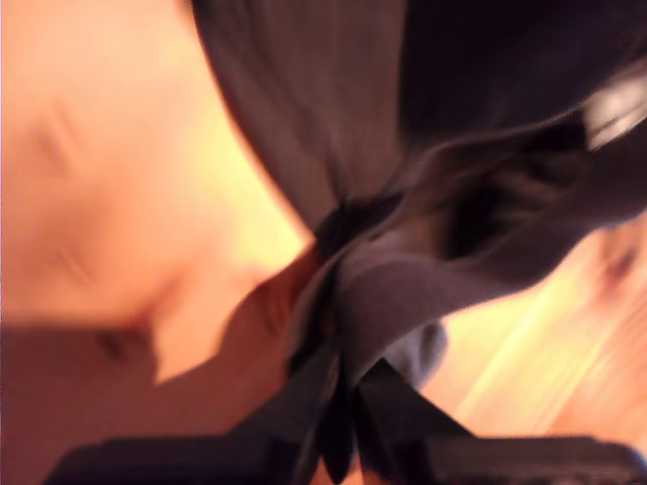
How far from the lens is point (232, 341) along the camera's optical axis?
20.4 cm

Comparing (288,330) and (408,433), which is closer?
(408,433)

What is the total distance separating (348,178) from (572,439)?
16.5cm

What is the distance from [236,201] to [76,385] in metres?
0.103

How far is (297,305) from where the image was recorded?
20.8cm

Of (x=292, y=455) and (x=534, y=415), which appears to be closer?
(x=292, y=455)

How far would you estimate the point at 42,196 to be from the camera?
0.195 m

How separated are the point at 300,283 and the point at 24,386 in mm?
122

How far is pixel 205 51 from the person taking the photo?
20.6 cm

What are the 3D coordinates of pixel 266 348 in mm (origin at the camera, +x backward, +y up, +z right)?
(-207, -44, -31)

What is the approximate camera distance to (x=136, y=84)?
0.204 m

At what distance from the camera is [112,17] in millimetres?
204

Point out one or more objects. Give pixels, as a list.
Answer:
- underwear (385,293)

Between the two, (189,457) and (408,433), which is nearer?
(189,457)

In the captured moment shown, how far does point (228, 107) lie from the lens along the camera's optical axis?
20.8 centimetres

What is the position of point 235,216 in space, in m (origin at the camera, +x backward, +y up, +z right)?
(-0.208, 0.016, -0.045)

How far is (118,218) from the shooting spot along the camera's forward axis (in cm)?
20.0

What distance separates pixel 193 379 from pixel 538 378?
0.166 metres
